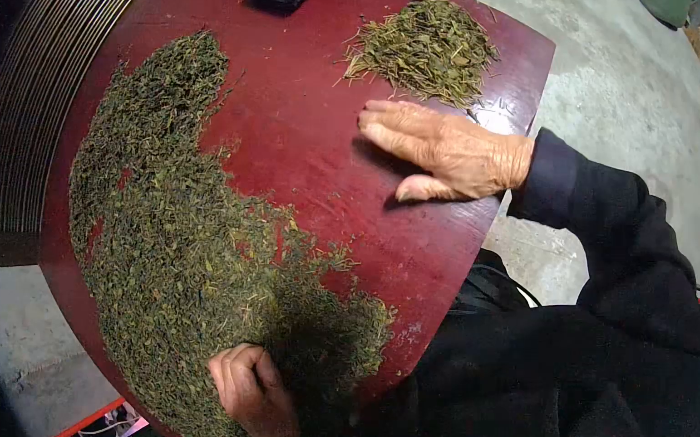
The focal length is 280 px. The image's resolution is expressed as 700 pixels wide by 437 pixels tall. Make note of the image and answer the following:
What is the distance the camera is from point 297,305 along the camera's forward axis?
27.6 cm

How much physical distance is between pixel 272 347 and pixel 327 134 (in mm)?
231

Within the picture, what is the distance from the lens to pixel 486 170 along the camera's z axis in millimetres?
215

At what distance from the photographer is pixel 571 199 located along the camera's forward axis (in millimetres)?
196

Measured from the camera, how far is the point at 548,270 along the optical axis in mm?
759

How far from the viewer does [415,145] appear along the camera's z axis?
0.736ft

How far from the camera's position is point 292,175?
0.286 metres

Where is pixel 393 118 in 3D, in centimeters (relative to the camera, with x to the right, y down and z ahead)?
(3.7, -9.0, 23.8)

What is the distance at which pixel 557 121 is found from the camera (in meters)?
0.749

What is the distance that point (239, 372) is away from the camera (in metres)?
0.203

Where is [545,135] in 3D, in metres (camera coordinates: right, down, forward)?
(0.184, -0.082, 0.211)

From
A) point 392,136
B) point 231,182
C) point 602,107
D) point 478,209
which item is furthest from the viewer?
point 602,107

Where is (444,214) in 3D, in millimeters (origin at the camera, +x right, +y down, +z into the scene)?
(92, -4, 263)

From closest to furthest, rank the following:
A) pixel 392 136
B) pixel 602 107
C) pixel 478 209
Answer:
1. pixel 392 136
2. pixel 478 209
3. pixel 602 107

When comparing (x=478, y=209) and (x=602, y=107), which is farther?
(x=602, y=107)

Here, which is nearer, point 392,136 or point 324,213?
point 392,136

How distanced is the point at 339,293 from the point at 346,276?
1.9 centimetres

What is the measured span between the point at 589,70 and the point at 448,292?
1.276 m

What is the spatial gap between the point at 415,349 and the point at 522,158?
21.8 cm

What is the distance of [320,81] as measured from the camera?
284 mm

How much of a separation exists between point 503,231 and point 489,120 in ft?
2.108

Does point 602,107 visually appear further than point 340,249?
Yes

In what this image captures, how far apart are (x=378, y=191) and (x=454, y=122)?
3.91 inches
